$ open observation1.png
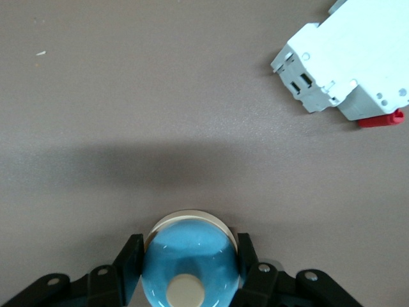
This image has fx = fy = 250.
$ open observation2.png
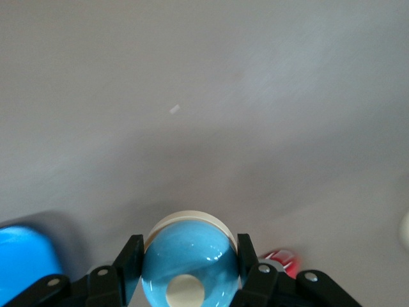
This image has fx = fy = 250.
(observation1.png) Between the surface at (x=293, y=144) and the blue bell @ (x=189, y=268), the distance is 10 cm.
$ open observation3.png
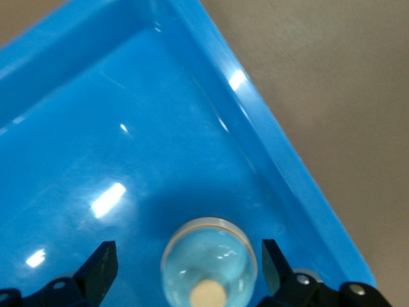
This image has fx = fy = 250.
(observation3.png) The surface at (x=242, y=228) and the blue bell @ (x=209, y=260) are 4 cm apart.
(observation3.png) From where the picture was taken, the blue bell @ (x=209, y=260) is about 14 cm away.
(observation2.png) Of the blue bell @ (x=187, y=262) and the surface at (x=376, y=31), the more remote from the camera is the surface at (x=376, y=31).
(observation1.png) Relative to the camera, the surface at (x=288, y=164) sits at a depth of 16 cm.
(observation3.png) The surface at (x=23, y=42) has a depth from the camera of 14 cm.
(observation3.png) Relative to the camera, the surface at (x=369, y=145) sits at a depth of 17 cm.
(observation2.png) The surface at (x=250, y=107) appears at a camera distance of 24 cm.
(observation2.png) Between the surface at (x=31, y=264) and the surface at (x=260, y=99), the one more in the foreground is the surface at (x=260, y=99).
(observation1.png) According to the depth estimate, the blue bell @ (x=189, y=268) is 13 cm from the camera.
